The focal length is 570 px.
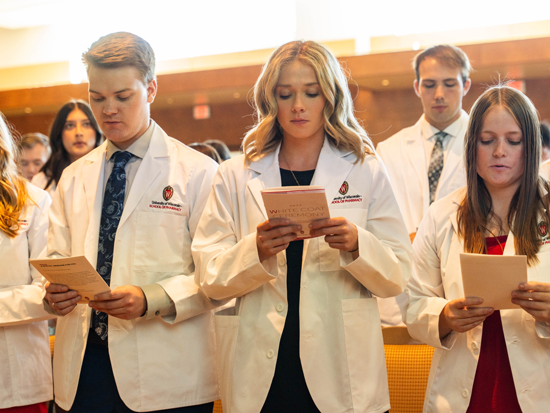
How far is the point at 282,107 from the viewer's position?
77.3 inches

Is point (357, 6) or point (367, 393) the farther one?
point (357, 6)

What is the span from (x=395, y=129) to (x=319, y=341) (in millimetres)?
4900

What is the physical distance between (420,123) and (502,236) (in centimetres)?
219

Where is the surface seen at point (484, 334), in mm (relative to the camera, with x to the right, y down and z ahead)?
(722, 441, 1976)

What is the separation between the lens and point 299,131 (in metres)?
1.94

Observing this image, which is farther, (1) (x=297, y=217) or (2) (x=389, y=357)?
(2) (x=389, y=357)

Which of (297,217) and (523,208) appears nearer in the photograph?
(297,217)

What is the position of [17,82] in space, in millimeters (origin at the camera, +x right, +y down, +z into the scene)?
(-3035, -1460, 6744)

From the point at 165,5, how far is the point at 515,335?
16.5ft

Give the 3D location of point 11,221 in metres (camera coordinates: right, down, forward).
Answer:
(-1.14, 0.06, 2.47)

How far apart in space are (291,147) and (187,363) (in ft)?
2.85

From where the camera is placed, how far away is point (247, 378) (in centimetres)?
182

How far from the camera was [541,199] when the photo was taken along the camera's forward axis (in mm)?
2010

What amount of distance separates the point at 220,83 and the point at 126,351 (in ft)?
16.0

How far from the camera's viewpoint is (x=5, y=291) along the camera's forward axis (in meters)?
2.35

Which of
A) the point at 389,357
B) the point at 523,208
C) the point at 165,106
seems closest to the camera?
the point at 523,208

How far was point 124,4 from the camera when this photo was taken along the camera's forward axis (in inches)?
230

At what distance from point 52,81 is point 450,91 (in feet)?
15.8

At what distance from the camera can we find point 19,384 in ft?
7.69

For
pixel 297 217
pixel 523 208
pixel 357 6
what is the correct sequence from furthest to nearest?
pixel 357 6
pixel 523 208
pixel 297 217

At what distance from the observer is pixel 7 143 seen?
8.66 feet

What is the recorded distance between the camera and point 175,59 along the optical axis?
633 centimetres
